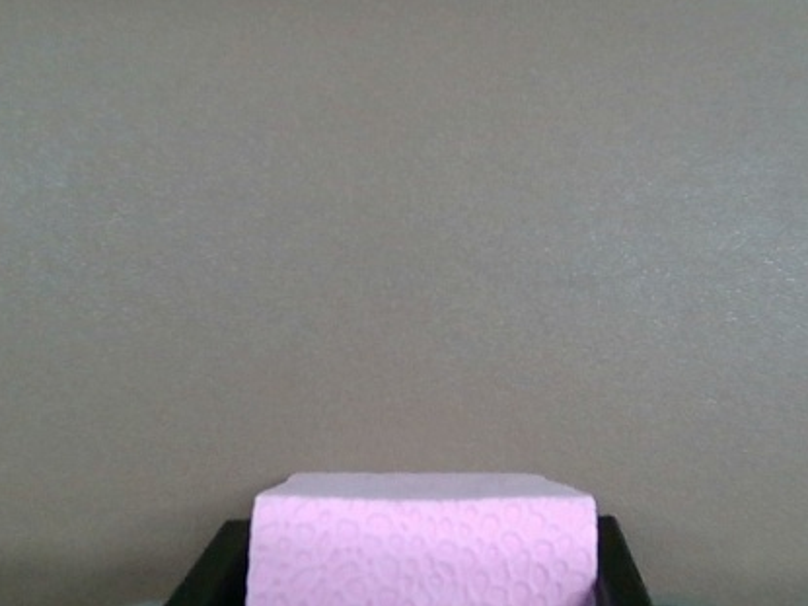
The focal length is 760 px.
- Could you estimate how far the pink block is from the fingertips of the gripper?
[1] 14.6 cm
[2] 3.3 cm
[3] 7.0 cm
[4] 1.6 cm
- 2
